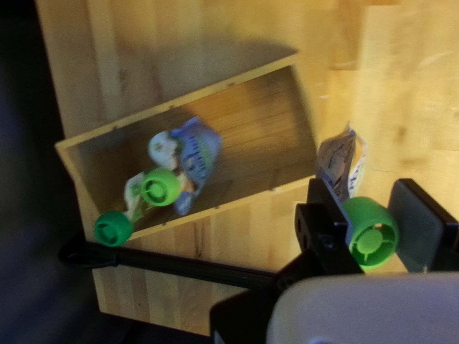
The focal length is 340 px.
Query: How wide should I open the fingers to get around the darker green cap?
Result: That'd be about 0.036 m.
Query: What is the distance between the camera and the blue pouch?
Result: 0.358 m or so.
